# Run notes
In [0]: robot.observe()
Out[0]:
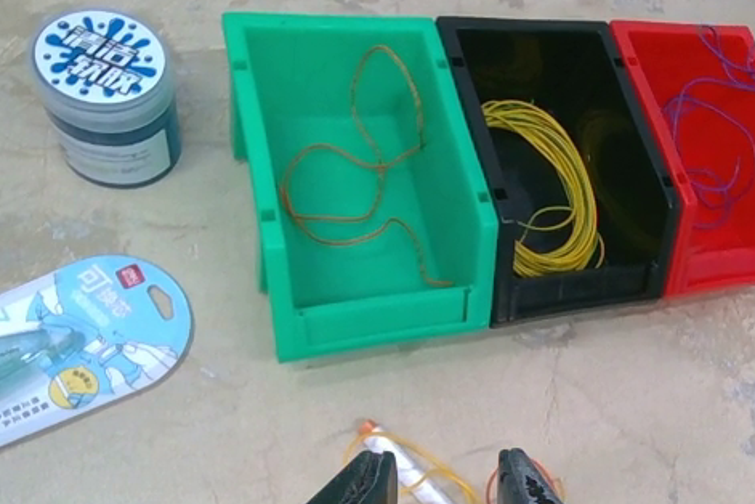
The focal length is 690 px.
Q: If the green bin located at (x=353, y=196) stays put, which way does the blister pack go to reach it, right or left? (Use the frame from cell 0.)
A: right
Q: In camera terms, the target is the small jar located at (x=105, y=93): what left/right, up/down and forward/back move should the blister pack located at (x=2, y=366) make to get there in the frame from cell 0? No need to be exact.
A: right by 48 mm, up by 134 mm and forward by 4 mm
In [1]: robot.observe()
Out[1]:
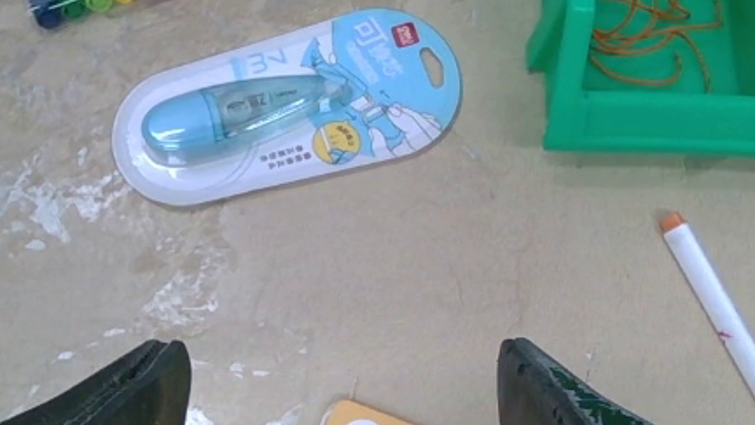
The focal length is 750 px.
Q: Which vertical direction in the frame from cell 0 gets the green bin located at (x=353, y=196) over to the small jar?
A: up
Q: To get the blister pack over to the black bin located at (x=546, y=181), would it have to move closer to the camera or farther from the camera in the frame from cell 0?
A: farther
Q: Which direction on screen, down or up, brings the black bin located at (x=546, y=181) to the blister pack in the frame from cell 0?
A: down
